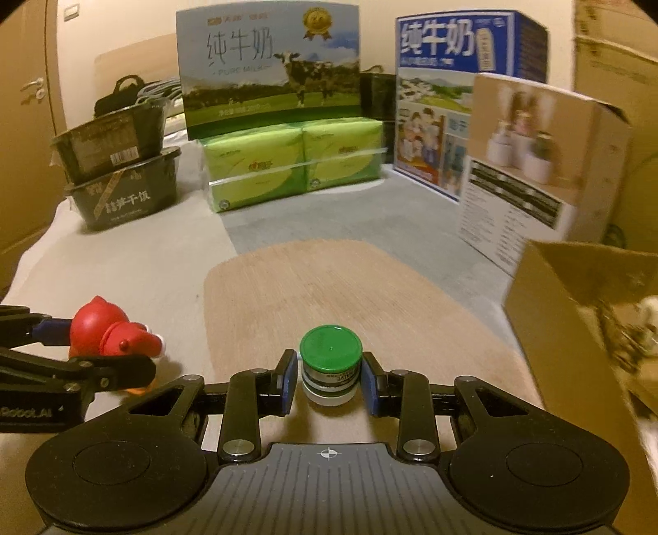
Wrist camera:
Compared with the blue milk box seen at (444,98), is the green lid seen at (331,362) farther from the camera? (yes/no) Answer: No
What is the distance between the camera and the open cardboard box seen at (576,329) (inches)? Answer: 5.0 inches
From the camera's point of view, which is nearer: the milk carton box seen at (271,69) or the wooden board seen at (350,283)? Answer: The wooden board
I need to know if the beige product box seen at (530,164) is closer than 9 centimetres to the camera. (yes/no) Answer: No
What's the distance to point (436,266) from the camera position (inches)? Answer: 10.9 inches
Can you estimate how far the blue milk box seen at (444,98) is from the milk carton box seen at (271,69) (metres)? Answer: 0.245 metres
